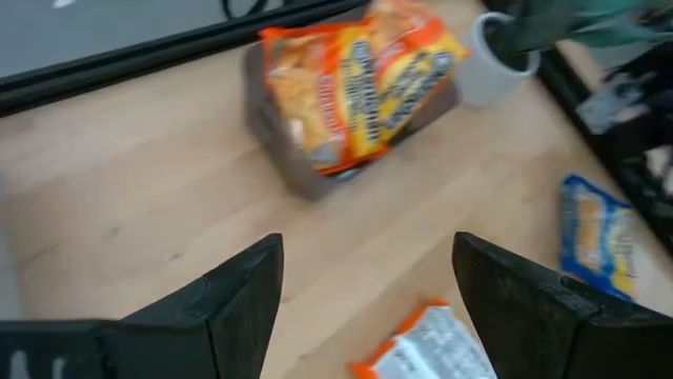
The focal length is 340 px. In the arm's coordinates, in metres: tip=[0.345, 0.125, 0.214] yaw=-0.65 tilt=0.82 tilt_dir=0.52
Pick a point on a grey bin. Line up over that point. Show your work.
Grey bin: pixel (305, 173)
Where the gripper would land: (256, 302)
Error right in the picture ≈ 0.023 m
Error up in the picture ≈ 0.103 m
Picture right, in the arm's axes = (cos(yaw), sin(yaw)) = (cos(-0.65), sin(-0.65)) = (0.796, -0.605)
Picture up, in the arm's axes = (-sin(yaw), cos(yaw)) = (0.605, 0.796)
Move = error right × picture right + error up × picture up = 0.023 × (0.796, -0.605) + 0.103 × (0.605, 0.796) = (0.081, 0.068) m
New position = tip + move = (0.345, 0.125) + (0.081, 0.068) = (0.426, 0.193) m
Distance to move = √(0.081² + 0.068²) = 0.106 m
Lined up before the move (within 0.02 m)? 0.106 ≥ 0.02, so no
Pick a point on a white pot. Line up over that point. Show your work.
White pot: pixel (494, 64)
Where the gripper would land: (256, 302)
Error right in the picture ≈ 0.244 m
Error up in the picture ≈ 0.271 m
Picture right, in the arm's axes = (cos(yaw), sin(yaw)) = (cos(-0.65), sin(-0.65)) = (0.796, -0.605)
Picture up, in the arm's axes = (-sin(yaw), cos(yaw)) = (0.605, 0.796)
Move = error right × picture right + error up × picture up = 0.244 × (0.796, -0.605) + 0.271 × (0.605, 0.796) = (0.358, 0.068) m
New position = tip + move = (0.345, 0.125) + (0.358, 0.068) = (0.703, 0.193) m
Distance to move = √(0.358² + 0.068²) = 0.364 m
Lined up before the move (within 0.02 m)? 0.364 ≥ 0.02, so no
